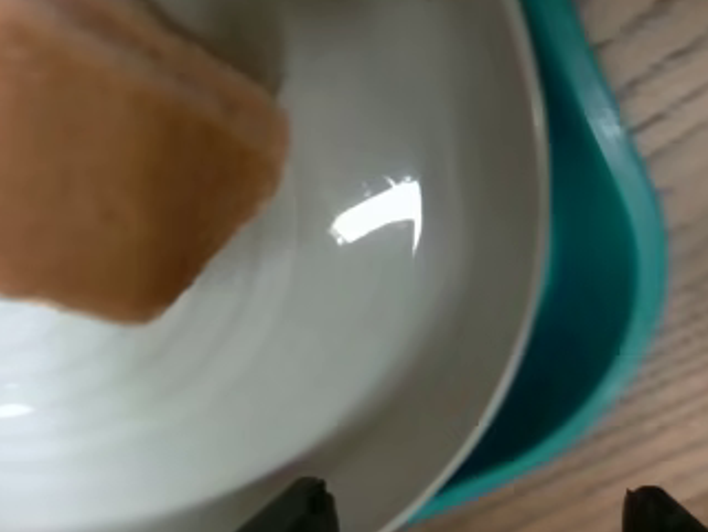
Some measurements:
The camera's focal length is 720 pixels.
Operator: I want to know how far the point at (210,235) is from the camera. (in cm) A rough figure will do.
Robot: 9 cm
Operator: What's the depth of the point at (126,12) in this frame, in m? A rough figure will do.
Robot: 0.09 m
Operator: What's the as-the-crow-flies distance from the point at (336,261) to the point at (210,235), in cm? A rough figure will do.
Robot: 3 cm
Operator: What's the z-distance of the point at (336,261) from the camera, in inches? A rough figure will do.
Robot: 5 in
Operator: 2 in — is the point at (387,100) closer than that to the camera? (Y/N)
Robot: N
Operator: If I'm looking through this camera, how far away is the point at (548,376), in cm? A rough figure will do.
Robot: 13 cm
